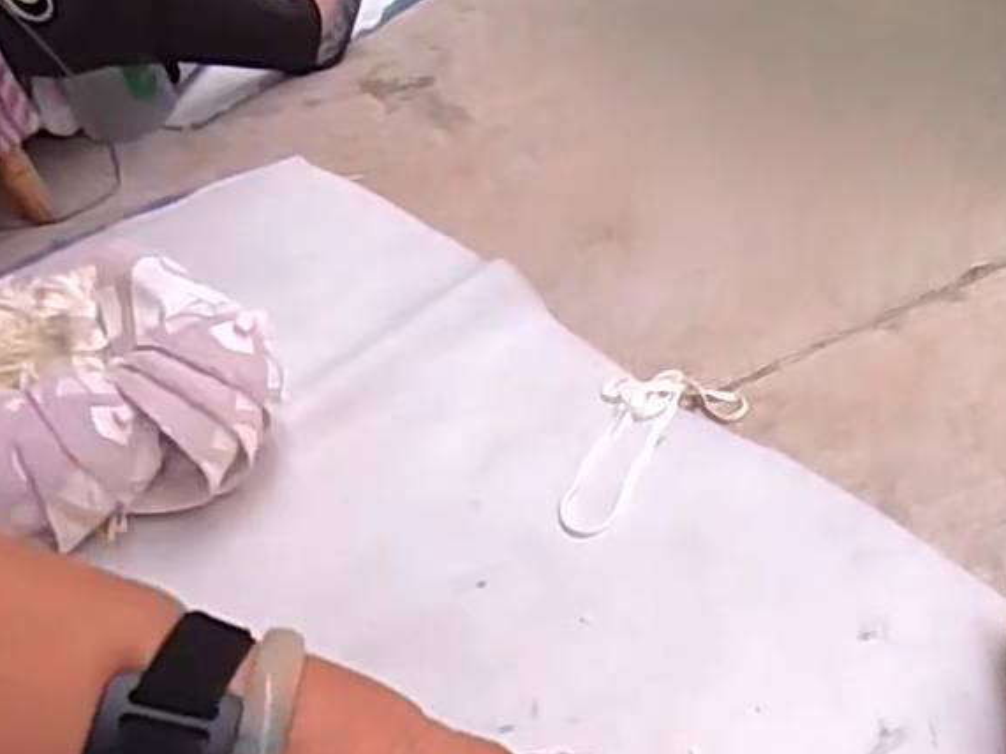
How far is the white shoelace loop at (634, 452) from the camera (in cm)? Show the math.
Endpoints: (563, 532), (736, 389)
Real span ≈ 22.8 cm
Span in the image = √((736 - 563)² + (532 - 389)²) = 224 px
Focal length ≈ 1080 px
Depth = focal length · real span / span in the image = 1080 · 22.8 / 224 = 109.9 cm
